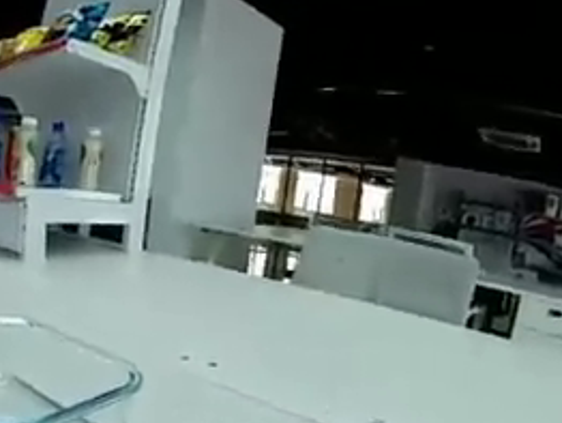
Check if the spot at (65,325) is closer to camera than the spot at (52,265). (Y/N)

Y

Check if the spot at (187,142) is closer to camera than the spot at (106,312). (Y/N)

N

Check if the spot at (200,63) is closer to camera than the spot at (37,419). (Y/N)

N

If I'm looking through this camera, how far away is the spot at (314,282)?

about 118.1 centimeters

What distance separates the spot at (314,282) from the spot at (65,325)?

about 75.0 centimeters

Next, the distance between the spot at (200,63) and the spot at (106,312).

about 256.0 centimeters

